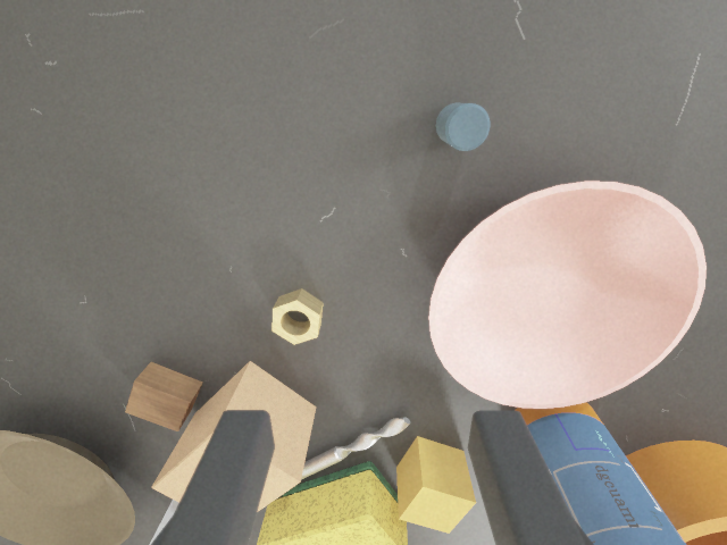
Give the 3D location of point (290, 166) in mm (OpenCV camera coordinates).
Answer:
(-36, -52, 173)

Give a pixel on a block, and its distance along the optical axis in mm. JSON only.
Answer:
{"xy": [434, 485], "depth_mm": 221}

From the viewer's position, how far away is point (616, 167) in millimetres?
167

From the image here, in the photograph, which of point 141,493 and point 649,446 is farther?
point 141,493

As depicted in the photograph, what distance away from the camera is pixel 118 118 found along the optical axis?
16.7 centimetres

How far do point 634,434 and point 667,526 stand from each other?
92 mm

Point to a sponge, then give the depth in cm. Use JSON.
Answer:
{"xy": [336, 511], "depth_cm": 24.1}

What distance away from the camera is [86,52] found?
0.156 m

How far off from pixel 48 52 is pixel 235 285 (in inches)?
5.18

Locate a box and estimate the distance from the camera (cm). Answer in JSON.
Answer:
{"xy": [247, 395], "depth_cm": 20.6}

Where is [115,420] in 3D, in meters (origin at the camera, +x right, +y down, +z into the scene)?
(-0.178, 0.107, 0.257)

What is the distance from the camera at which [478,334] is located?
0.663 feet

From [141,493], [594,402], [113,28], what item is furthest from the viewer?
[141,493]

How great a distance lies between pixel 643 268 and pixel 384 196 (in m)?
0.132

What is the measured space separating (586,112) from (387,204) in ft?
0.316

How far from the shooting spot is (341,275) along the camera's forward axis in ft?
0.650

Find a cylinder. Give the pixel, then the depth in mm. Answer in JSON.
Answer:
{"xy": [462, 125], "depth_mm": 137}

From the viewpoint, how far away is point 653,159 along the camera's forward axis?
165 millimetres

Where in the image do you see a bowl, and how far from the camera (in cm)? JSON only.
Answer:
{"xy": [567, 294], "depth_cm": 19.3}

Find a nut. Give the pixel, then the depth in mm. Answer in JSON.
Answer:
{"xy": [293, 326], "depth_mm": 207}

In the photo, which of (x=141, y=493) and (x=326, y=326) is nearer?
(x=326, y=326)

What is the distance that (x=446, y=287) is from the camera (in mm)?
179

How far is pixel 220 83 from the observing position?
6.26 inches
